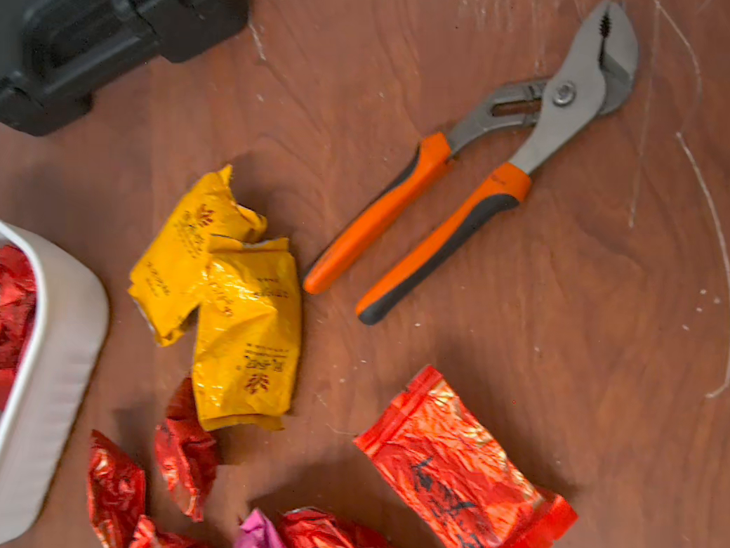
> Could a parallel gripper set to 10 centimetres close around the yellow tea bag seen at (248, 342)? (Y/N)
Y.
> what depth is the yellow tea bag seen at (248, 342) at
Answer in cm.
Depth: 25.9 centimetres.
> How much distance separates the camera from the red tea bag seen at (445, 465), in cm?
Around 22.9 centimetres.
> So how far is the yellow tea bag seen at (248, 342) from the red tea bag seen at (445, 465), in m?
About 0.119 metres apart.
